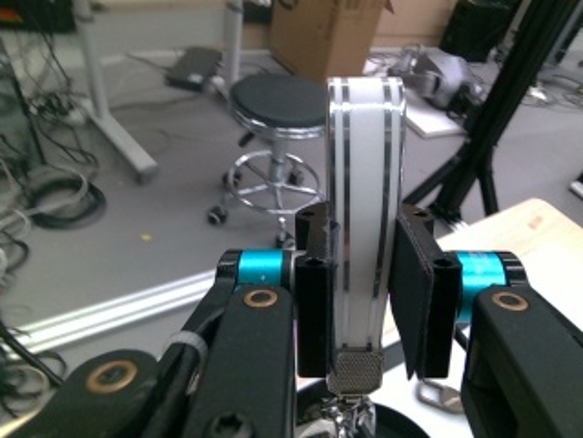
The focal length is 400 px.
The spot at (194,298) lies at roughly 1.13m from the camera.
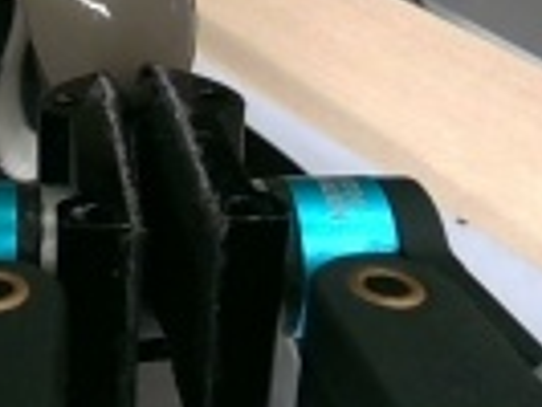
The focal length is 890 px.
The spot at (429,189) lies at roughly 0.33m from the camera.
